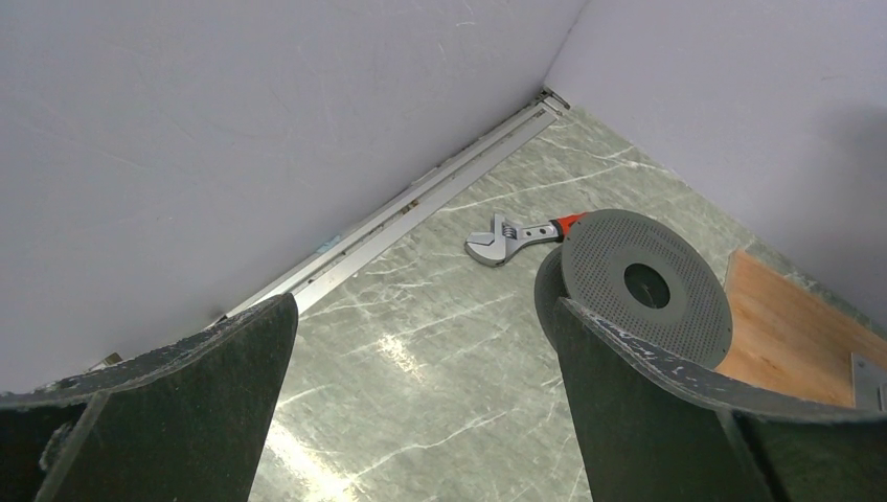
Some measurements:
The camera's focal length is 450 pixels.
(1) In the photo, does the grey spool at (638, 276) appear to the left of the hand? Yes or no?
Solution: No
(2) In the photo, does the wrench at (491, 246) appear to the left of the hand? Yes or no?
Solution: No
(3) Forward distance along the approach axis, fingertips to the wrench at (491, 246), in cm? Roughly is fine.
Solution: Approximately 25 cm
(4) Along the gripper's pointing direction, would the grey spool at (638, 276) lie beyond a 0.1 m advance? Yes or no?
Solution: Yes
